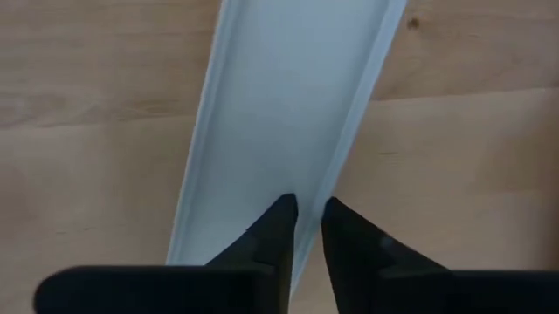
Give me the depth of pixel <9, 201>. Measure in inches. Roughly is fine. 4 inches
From the camera, how far is pixel <13, 117> in inches? Roughly is fine. 3 inches
What distance separates pixel <65, 48> from the camera in inches? Roughly is fine. 3 inches
Need depth of pixel <429, 201> from the camera. Measure in inches. Roughly is fine. 4 inches
For this image, determine the depth of pixel <193, 44>. Measure in inches. Roughly is fine. 3 inches
Depth-wise, which is further back, pixel <124, 284> or pixel <438, 255>? Pixel <438, 255>
